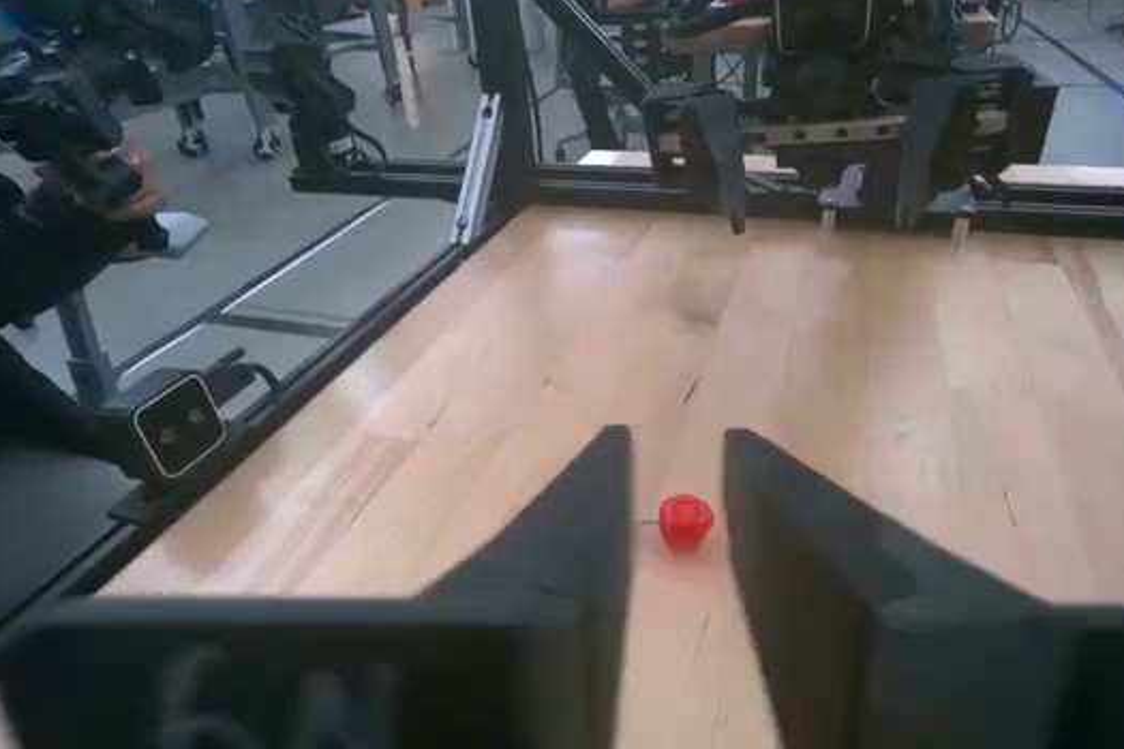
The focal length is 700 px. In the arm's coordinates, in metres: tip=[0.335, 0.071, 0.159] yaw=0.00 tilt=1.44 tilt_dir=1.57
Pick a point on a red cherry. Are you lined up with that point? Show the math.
Red cherry: pixel (686, 514)
Going straight down, the gripper lands: below the image
Gap right in the image: about 0.019 m
Gap up in the image: about 0.152 m
Image right, in the arm's axes = (cos(yaw), sin(yaw)) = (cos(0.00), sin(0.00)) = (1.000, 0.000)
Image up, in the arm's axes = (-sin(yaw), cos(yaw)) = (0.000, 1.000)
Move = gap right * image right + gap up * image up = 0.019 * (1.000, 0.000) + 0.152 * (0.000, 1.000) = (0.019, 0.152) m
Goal = tip + move = (0.335, 0.071) + (0.019, 0.152) = (0.354, 0.223) m
Distance to move = sqrt(0.019^2 + 0.152^2) = 0.153 m
Lined up (within 0.02 m)? 0.153 >= 0.02, so no
